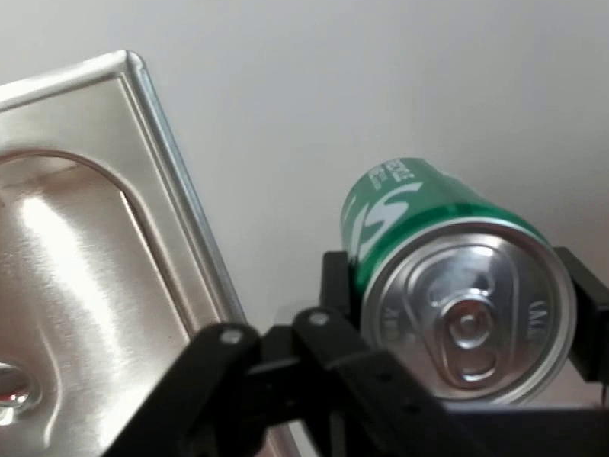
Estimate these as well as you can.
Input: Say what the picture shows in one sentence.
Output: A black robotic gripper holds a green and silver drink can over a plain light surface, next to a shiny metal object with a raised rim.
Input: Can you tell if point (21, 441) is closer to the camera than point (26, 174)?
Output: no
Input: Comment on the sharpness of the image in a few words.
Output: Slightly soft and a bit blurry
Input: I'd like the distance from the camera to the can near (437, 191). Report lengths in metres. Leave out the unit.
Output: 0.165
Input: The point near (80, 281) — depth? Report lengths in metres. Leave out the unit.
Output: 0.334
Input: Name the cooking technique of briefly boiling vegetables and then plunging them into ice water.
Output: Blanching
Input: Say how far the point near (80, 281) is from the can near (437, 191). Report lengths in metres. Leave out the unit.
Output: 0.243
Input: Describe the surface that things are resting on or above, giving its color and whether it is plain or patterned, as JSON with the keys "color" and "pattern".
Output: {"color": "light gray", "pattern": "plain"}
